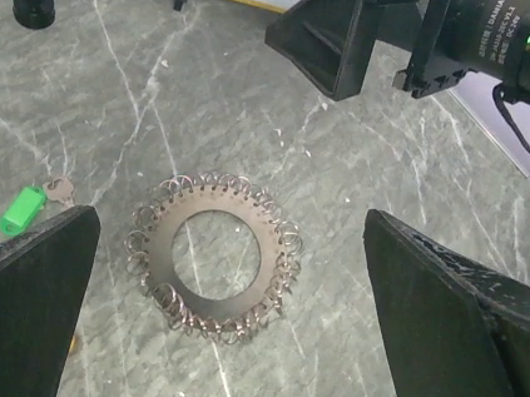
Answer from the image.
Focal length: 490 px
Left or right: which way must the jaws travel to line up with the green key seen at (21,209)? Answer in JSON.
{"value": "left"}
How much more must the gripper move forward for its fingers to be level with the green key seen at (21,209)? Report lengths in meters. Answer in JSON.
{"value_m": 0.153}
